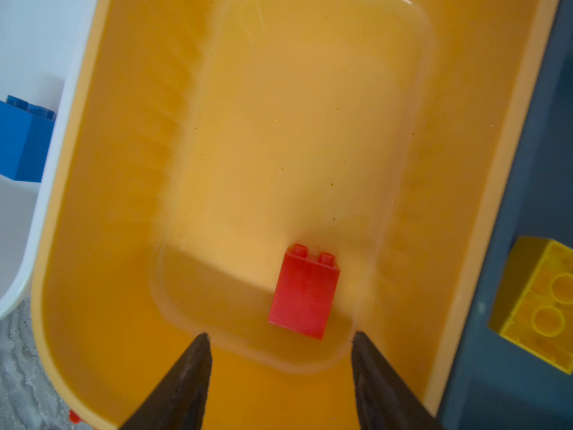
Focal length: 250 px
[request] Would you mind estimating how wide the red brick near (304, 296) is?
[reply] 3.1 cm
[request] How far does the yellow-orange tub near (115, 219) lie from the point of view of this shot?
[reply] 13.2 cm
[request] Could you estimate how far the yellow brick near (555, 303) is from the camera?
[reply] 11.5 cm
